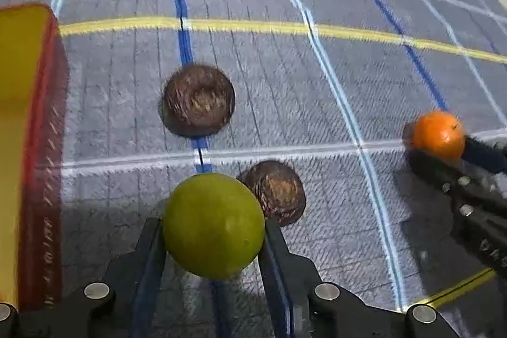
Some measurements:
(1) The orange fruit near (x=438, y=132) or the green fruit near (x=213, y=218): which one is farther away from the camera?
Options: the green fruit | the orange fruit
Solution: the orange fruit
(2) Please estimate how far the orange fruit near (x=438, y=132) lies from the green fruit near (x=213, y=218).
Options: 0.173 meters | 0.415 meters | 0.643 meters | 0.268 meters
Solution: 0.173 meters
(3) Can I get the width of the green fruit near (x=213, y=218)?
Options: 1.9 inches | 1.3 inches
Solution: 1.3 inches
